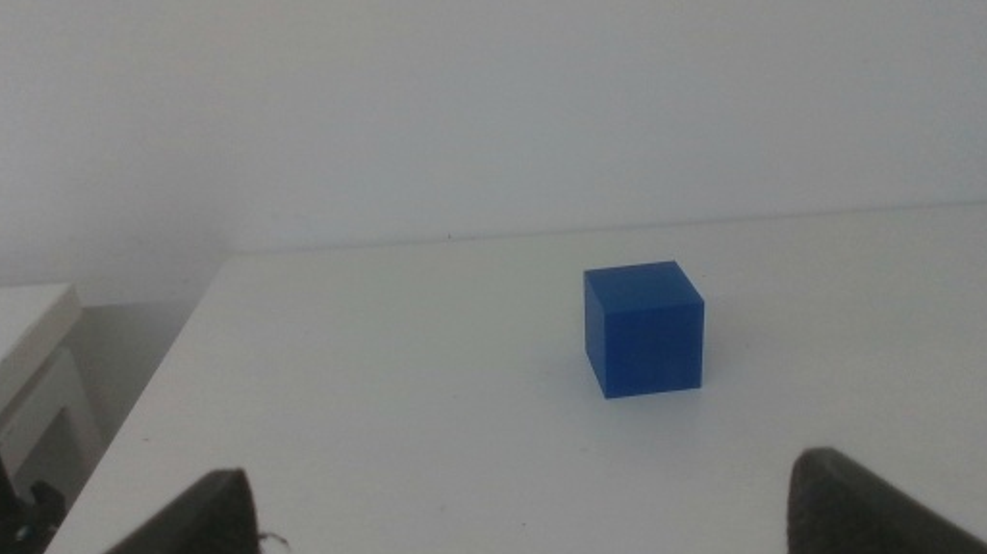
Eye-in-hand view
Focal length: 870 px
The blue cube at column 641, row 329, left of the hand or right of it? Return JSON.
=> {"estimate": "right"}
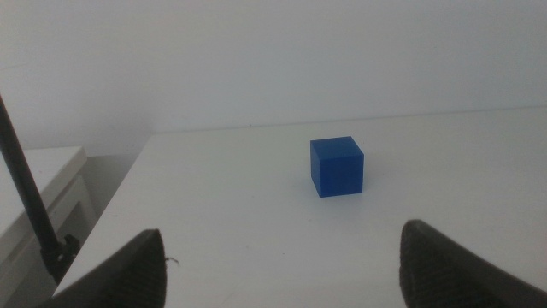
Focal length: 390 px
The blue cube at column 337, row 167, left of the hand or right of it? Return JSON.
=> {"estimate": "right"}
